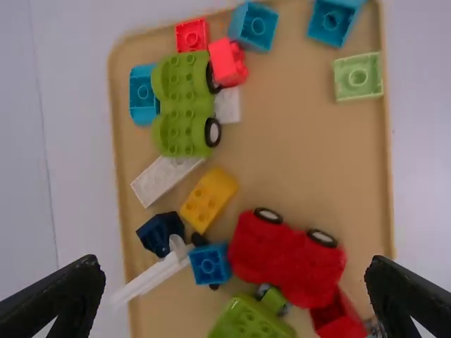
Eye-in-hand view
Question: In the image seen by the wrist camera, must the arm shift upward or downward to aim at the green wheeled block at (182, 105)?
(A) up
(B) down
Answer: (A) up

Question: Is the red wheeled block at (285, 257) positioned less than 9 inches from the arm's fingertips?
(A) No
(B) Yes
Answer: (B) Yes

Question: Tell me which way, left or right, the TCP should go for the white block at (165, 179).
(A) left
(B) right
Answer: (A) left

Question: Tell me whether the green wheeled block at (182, 105) is left or right of the end effector.
(A) left
(B) right
Answer: (A) left

Question: Forward gap along the tool axis between gripper tips and the green wheeled block at (182, 105)?
(A) 7.2 inches
(B) 14.5 inches
Answer: (A) 7.2 inches

Question: How far across, left or right, is the yellow block at (209, 199) from the jaws?
(A) 0.8 inches to the left
(B) 0.8 inches to the right
Answer: (A) 0.8 inches to the left

